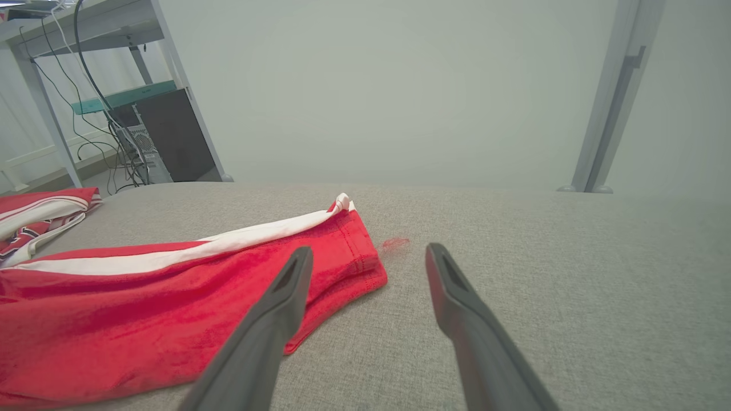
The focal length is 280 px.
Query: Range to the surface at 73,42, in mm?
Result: Maybe 858 mm.
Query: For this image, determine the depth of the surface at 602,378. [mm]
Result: I'd estimate 153 mm.
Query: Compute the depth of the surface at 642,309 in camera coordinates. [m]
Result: 0.186 m.
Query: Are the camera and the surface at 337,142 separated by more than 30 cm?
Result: Yes.
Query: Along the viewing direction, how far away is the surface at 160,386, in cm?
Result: Its depth is about 17.4 cm.
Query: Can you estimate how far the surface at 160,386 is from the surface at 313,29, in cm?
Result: It comes to 68.2 cm.
